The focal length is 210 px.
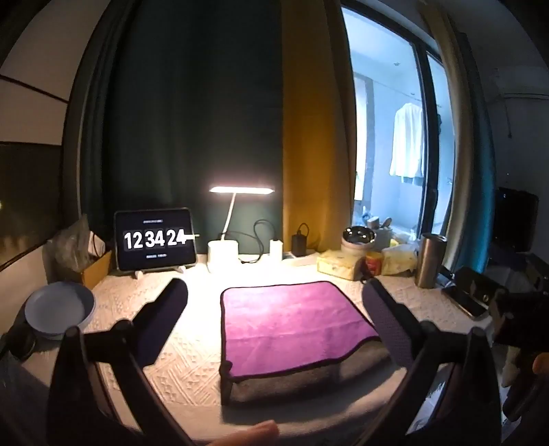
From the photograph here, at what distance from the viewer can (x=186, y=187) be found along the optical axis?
0.619m

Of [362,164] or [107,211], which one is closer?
[107,211]

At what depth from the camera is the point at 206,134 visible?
581mm

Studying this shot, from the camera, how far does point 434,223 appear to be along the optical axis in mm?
1063

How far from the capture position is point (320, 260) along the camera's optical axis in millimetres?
616

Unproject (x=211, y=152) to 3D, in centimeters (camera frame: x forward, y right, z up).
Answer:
(59.9, -18.9, 21.3)

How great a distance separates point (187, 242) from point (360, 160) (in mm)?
2355

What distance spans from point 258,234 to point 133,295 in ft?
1.419

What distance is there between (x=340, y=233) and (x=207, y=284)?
497mm

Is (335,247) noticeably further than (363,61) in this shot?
No

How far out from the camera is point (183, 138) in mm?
574

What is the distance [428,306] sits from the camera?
390mm

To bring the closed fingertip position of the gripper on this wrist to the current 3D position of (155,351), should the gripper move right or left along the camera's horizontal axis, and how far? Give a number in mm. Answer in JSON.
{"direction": "left", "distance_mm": 49}

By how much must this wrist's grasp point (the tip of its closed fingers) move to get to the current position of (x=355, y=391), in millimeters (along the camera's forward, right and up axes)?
(81, 120, -213)

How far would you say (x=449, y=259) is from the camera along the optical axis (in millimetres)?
892

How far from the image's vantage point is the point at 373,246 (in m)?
0.649

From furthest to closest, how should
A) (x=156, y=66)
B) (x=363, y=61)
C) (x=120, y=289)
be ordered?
(x=363, y=61)
(x=156, y=66)
(x=120, y=289)

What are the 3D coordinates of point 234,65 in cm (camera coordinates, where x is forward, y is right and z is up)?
(52.8, -12.4, 50.1)

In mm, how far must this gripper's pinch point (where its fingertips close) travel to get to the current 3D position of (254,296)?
374

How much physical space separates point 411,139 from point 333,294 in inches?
75.87

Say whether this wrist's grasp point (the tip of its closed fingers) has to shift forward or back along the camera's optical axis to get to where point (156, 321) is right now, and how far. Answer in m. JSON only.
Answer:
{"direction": "back", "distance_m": 0.061}

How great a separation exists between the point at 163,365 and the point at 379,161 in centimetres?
271.6

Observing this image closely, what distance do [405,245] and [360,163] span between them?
6.780 ft

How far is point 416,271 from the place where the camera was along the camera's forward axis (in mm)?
509

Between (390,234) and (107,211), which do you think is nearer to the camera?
(107,211)

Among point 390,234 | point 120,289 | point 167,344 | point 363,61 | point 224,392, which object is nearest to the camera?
point 224,392

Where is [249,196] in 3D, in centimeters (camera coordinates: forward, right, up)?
(65.5, -7.3, 8.0)
